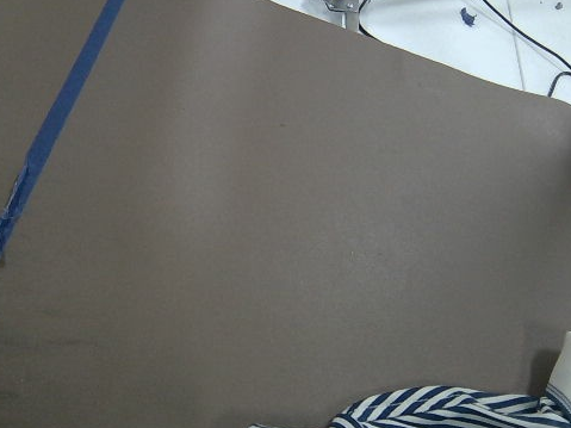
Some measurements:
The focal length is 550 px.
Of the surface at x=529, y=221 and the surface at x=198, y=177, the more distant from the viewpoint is the surface at x=529, y=221.
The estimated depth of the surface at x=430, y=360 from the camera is 284 mm.
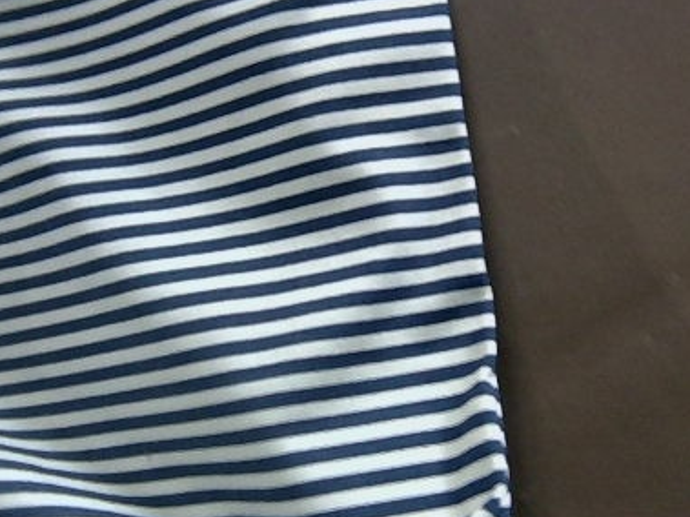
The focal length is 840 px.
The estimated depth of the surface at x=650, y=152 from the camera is 201 mm.
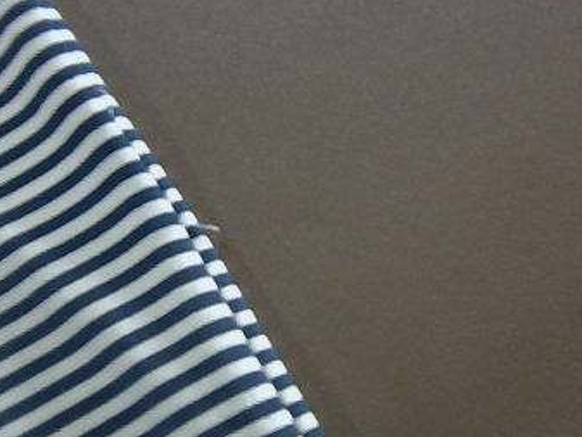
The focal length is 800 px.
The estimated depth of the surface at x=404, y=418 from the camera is 162 mm.
